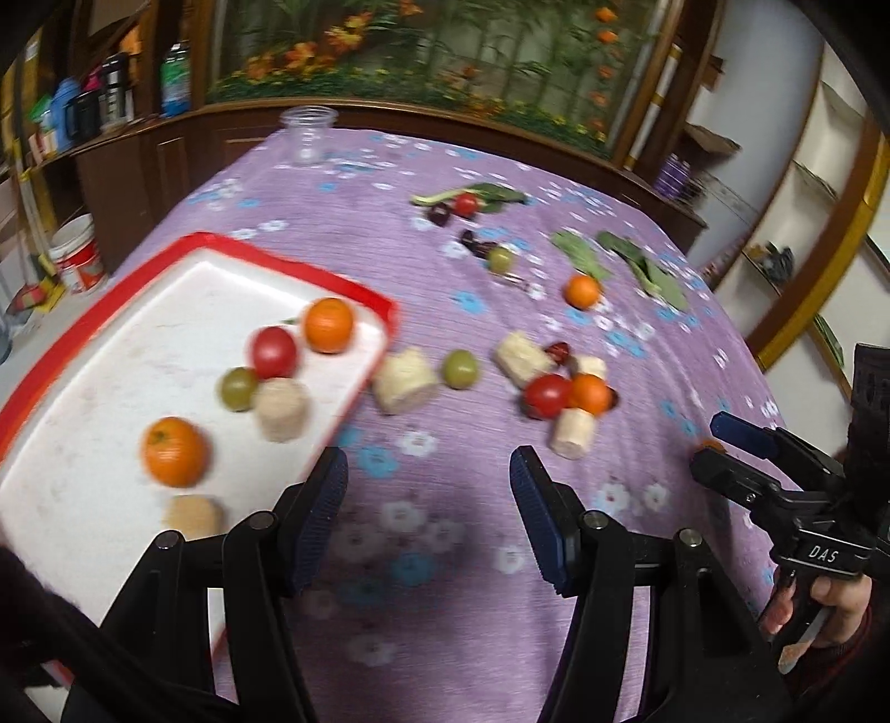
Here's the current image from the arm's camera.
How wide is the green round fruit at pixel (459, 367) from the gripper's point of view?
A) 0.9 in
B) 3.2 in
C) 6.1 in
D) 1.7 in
A) 0.9 in
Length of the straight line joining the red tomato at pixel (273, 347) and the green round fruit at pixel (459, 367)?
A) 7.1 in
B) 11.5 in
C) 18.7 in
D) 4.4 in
D) 4.4 in
